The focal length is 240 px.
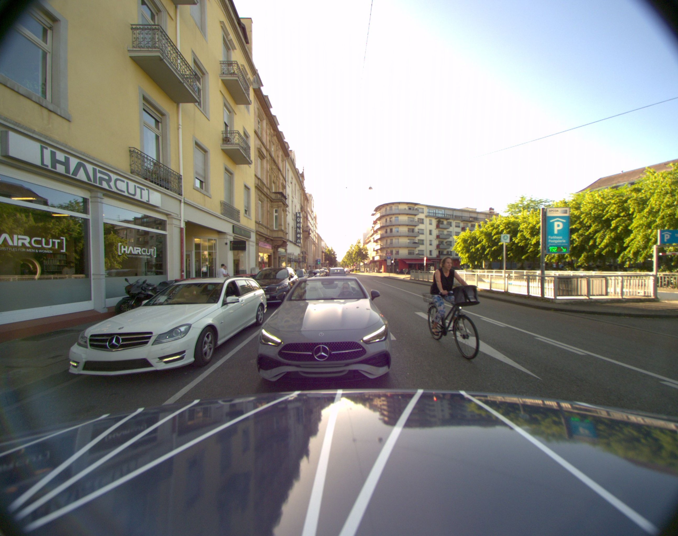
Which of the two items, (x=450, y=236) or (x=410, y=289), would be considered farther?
(x=450, y=236)

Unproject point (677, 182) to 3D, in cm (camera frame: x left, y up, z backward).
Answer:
(-1811, 474, -1278)

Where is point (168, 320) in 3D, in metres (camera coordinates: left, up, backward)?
(2.88, -0.84, -3.98)

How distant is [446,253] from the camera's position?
221 feet

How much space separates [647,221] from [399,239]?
156ft

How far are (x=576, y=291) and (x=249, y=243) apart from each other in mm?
18628

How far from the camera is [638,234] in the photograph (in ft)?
49.4

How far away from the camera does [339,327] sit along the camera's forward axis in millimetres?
3185

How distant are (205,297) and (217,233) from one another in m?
9.10

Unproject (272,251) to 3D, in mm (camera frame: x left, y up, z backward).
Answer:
(6709, 1938, -23705)

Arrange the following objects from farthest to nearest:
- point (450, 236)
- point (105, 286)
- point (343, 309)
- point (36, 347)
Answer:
point (450, 236), point (105, 286), point (36, 347), point (343, 309)

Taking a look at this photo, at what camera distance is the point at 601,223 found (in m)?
17.6

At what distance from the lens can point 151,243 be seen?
36.6 ft

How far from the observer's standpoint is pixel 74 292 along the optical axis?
6286mm

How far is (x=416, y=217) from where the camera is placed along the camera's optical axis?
6257 cm

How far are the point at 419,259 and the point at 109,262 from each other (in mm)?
60234

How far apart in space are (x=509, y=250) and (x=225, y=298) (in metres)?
31.5

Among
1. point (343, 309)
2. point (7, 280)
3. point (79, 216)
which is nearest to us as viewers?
point (343, 309)

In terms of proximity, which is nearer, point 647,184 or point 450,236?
point 647,184

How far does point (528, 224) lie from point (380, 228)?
4200cm

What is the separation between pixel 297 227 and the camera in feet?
125

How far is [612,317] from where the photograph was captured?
24.6ft

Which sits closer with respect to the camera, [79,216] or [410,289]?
[79,216]
